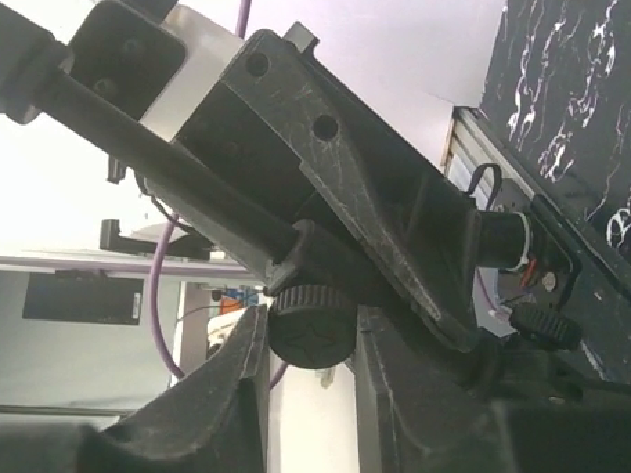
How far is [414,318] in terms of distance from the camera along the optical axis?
0.160 m

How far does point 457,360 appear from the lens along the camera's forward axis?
0.158 m

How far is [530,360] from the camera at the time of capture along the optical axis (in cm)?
16.3

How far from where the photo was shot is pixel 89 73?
0.693 feet

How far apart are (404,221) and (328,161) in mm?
30

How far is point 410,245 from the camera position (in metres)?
0.171

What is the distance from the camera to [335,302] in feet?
0.480

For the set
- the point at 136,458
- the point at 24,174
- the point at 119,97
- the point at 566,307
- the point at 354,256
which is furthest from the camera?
the point at 24,174

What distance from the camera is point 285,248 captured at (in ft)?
0.507

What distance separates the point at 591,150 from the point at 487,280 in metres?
0.250

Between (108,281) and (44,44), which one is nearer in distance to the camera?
(44,44)

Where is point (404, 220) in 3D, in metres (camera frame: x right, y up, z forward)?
(0.028, 0.005, 0.188)

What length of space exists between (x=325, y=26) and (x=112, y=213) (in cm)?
42.2

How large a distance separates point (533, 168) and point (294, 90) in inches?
20.99

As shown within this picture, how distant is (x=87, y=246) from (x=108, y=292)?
18.4cm

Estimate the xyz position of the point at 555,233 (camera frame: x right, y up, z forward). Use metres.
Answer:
(0.242, 0.003, 0.600)

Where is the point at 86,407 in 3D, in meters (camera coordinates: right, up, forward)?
(-1.207, -0.901, 3.170)

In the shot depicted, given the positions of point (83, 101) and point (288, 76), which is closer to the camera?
point (83, 101)

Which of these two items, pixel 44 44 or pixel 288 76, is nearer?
pixel 44 44

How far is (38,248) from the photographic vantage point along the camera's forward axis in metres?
0.926

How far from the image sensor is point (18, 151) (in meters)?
0.858

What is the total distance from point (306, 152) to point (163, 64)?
73mm

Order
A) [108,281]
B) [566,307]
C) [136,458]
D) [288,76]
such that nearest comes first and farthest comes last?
[136,458], [288,76], [566,307], [108,281]
